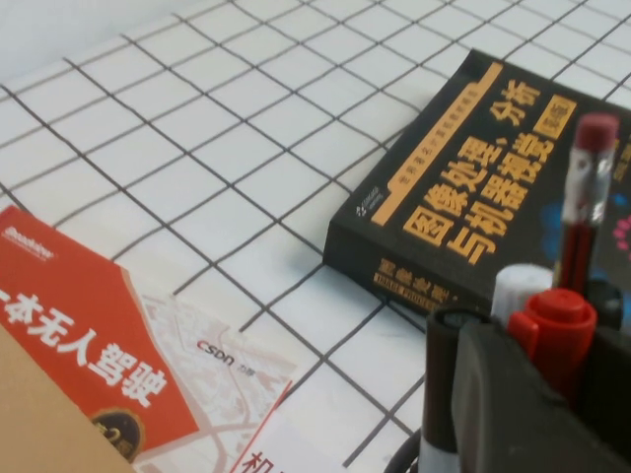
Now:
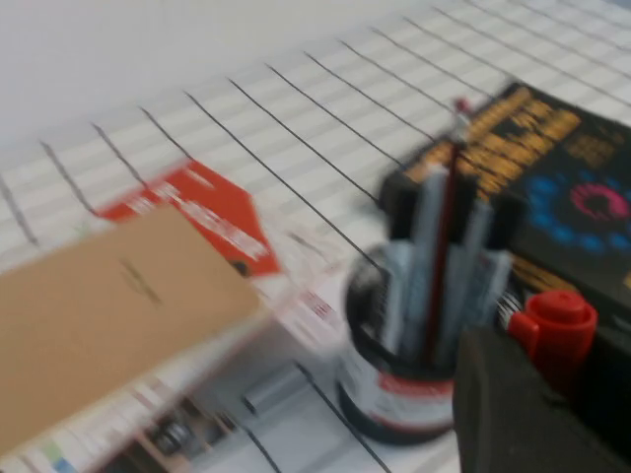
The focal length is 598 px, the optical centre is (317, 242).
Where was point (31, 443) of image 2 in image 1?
out of view
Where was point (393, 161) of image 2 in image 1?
[339, 186]
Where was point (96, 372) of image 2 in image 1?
out of view
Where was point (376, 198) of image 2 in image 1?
[323, 251]
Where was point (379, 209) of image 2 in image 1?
[329, 267]
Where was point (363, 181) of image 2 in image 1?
[302, 225]
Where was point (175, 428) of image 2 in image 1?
out of view
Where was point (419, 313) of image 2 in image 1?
out of view
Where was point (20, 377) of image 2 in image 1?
out of view
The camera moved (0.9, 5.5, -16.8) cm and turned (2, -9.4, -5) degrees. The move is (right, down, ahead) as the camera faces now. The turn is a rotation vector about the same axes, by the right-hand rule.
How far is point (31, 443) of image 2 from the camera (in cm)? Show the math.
Same point in image 1: out of view, so can't triangulate
Depth ≈ 33.4 cm
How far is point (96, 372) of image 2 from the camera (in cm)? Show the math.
Same point in image 1: out of view, so can't triangulate
Depth ≈ 36.3 cm
